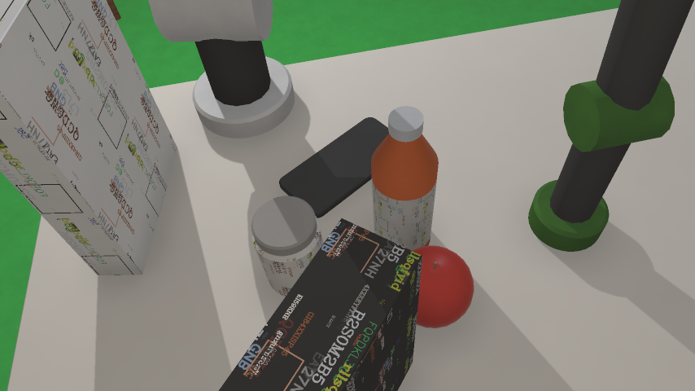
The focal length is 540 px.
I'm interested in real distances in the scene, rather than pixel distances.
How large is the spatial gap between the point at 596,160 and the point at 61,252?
58.3 centimetres

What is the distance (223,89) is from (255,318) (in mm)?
296

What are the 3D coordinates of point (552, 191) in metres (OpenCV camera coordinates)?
(0.219, -0.004, 0.571)

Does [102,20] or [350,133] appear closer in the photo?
[102,20]

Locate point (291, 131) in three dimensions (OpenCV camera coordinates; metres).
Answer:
(-0.074, -0.085, 0.715)

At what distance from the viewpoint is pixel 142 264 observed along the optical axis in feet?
1.964

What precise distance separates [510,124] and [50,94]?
52.3cm

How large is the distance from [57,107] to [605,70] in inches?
17.67

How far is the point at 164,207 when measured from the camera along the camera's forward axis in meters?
0.653

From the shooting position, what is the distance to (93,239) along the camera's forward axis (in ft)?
1.770

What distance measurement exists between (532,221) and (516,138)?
0.454 ft

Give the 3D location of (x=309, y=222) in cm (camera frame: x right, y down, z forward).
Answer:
(-3.5, 2.6, 50.3)

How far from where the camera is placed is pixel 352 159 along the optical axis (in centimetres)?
66.8

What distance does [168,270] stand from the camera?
23.64 inches

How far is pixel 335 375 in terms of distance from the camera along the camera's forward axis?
0.310 metres

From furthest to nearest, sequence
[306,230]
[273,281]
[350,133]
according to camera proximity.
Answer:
[350,133] → [273,281] → [306,230]

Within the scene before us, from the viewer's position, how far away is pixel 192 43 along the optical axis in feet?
7.168

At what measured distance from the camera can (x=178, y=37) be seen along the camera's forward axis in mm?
613

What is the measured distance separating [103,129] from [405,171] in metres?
0.295

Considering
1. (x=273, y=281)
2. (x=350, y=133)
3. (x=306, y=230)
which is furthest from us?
(x=350, y=133)

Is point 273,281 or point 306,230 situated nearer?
point 306,230

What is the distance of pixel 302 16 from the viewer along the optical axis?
2.244 meters
